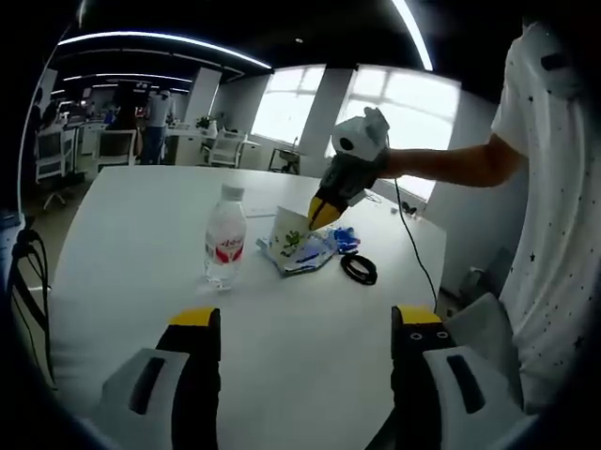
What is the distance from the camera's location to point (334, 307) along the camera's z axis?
1.136 ft

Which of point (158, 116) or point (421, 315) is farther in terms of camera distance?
point (158, 116)

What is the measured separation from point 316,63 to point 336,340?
430.1cm

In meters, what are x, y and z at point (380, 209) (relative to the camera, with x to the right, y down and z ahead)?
(0.540, -0.097, 1.357)

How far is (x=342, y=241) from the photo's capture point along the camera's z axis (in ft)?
1.969

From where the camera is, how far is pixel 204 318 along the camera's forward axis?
3.38 inches

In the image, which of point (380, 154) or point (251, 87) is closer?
point (380, 154)

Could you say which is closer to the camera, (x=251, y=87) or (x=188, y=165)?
(x=188, y=165)

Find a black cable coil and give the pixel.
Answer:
[359, 269]

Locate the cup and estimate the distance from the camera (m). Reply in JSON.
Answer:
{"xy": [289, 238], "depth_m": 0.289}

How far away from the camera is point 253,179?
991mm

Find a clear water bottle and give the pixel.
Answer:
[225, 246]

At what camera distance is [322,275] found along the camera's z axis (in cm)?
43.2

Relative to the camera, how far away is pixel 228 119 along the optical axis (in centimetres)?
501.8

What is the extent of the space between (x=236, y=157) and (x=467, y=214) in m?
3.402

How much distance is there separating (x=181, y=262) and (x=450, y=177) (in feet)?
1.737

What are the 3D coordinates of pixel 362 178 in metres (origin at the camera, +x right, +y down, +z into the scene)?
(0.084, -0.067, 0.285)

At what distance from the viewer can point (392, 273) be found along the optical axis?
53.2cm

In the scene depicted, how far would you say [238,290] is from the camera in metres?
0.309

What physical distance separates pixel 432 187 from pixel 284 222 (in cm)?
243.9

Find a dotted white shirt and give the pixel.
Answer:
[554, 187]
